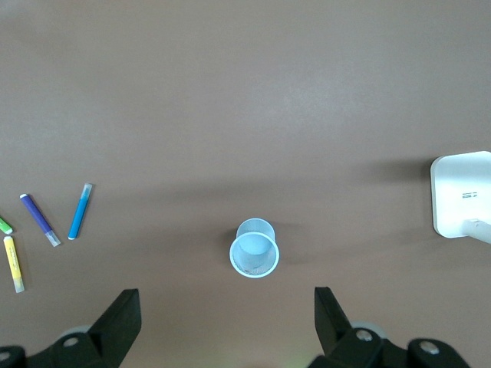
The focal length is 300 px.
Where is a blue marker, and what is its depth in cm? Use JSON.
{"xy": [86, 193], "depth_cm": 63.8}
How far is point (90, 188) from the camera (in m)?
0.639
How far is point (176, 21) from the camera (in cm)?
57.6
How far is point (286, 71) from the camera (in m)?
0.579
